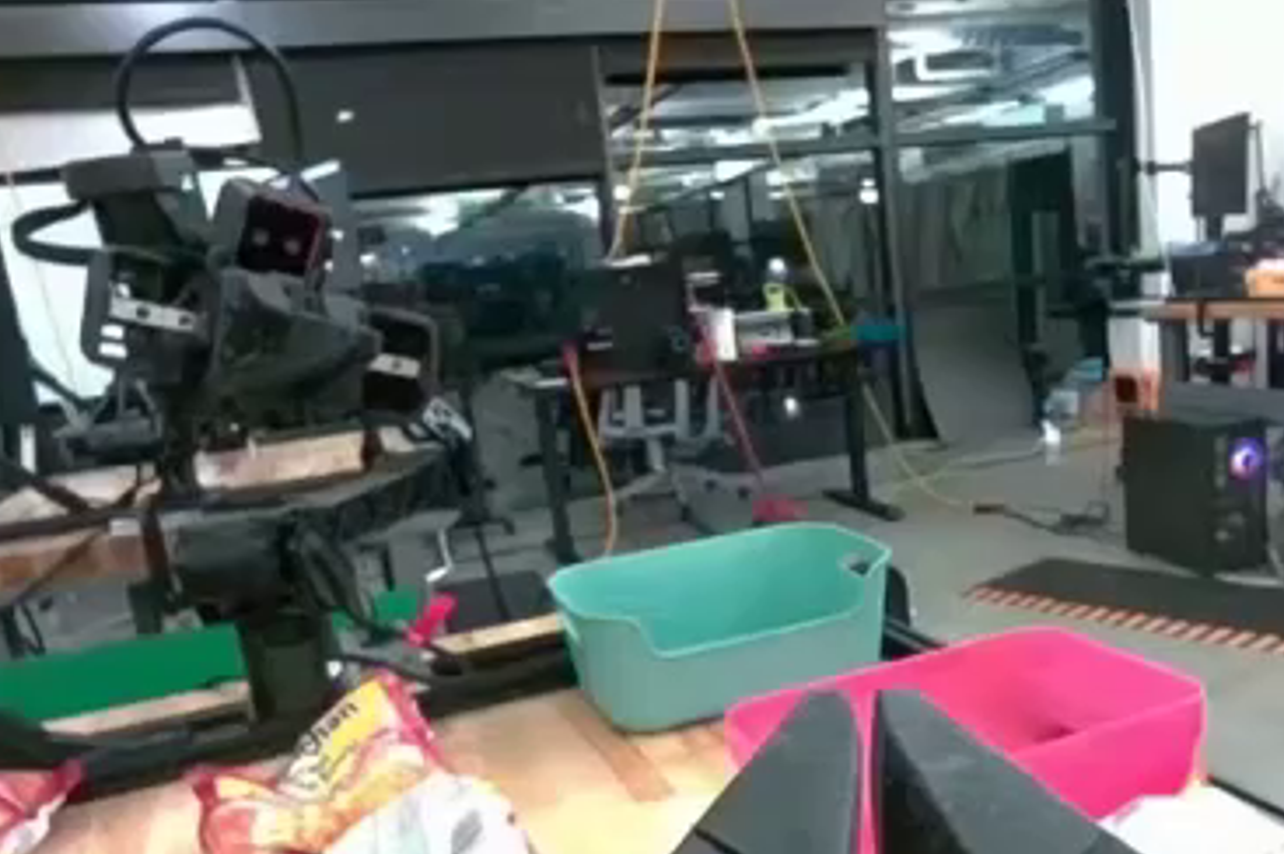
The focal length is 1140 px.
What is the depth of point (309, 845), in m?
0.54
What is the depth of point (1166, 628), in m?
3.42
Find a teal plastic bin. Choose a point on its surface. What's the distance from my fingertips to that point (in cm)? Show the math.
Where the fingertips would meet: pixel (884, 757), depth ~ 10.9 cm
Teal plastic bin: pixel (683, 656), depth ~ 66.7 cm
Forward = object depth - fingertip depth = 66.7 - 10.9 = 55.8 cm
Right of the fingertips ~ -6.3 cm
Down from the fingertips ~ 3.6 cm
Total distance = sqrt(forward**2 + right**2 + down**2) = sqrt(55.8**2 + (-6.3)**2 + 3.6**2) = 56.3 cm
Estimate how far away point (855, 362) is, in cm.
535.1
